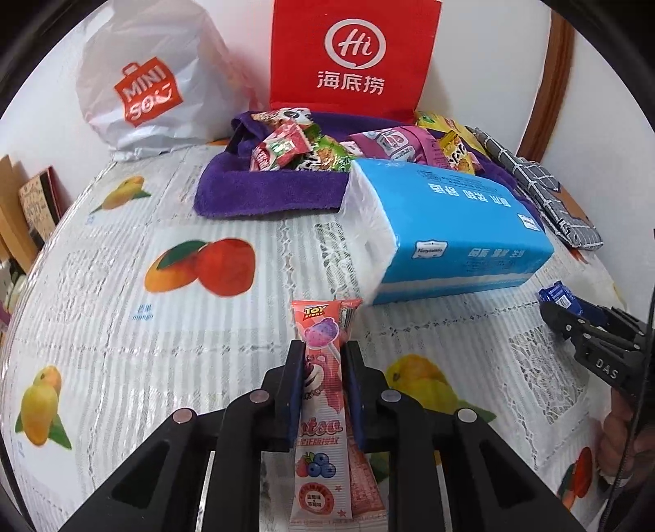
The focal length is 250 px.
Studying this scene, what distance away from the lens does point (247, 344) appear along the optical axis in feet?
0.424

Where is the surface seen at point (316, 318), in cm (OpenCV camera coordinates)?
(-0.3, 1.6, 12.2)

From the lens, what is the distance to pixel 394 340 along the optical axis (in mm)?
139

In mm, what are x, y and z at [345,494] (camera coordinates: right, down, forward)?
(8, 72, 63)

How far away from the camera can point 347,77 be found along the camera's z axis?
264 mm

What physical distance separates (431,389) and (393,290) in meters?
0.061

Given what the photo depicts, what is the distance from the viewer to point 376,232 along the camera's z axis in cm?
12.8

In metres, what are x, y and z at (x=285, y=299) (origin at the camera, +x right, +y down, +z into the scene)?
(-0.022, 0.009, 0.149)

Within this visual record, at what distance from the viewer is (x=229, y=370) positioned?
119mm

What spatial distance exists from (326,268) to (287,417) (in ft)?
0.370

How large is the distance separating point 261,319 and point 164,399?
7.3 centimetres

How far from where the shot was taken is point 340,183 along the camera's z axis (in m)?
0.180

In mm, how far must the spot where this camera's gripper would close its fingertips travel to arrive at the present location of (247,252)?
86

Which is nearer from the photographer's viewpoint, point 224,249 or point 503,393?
point 503,393

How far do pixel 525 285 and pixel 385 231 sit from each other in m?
0.176

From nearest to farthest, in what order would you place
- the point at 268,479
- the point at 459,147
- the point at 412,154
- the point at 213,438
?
the point at 213,438 → the point at 268,479 → the point at 412,154 → the point at 459,147

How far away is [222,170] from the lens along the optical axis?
17.2cm

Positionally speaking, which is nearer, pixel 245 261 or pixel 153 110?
pixel 245 261

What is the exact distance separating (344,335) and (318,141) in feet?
0.520

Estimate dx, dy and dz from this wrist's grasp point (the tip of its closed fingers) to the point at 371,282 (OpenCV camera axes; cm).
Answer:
(2.8, -3.6, 1.0)

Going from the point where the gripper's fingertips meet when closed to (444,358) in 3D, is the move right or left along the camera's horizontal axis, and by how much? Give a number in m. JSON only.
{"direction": "right", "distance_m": 0.073}

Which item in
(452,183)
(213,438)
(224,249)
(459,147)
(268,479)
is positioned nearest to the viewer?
(213,438)

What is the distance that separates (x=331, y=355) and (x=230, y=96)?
13.67 inches

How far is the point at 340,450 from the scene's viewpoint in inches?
2.98

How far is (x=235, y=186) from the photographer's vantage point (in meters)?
0.168

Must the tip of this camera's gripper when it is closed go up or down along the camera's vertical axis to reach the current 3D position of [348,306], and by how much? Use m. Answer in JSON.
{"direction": "up", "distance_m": 0.023}

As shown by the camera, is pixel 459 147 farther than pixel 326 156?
Yes
